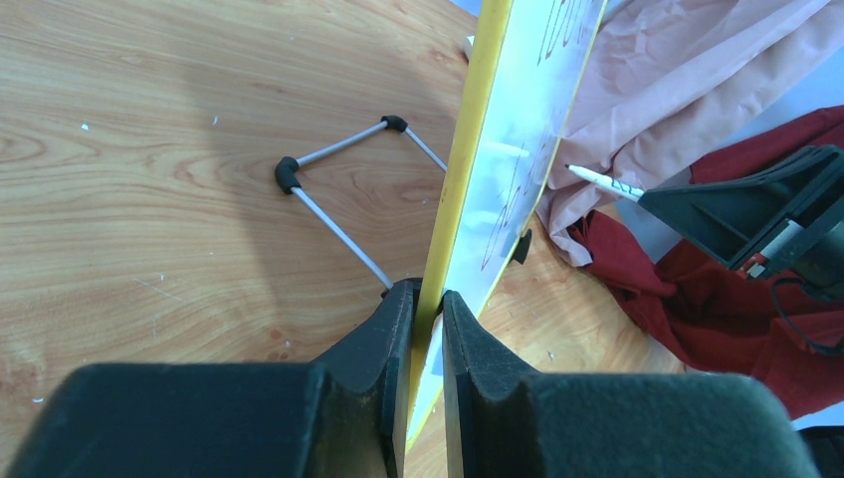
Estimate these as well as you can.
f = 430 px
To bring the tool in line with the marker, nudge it right.
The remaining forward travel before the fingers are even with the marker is 18.0 cm.
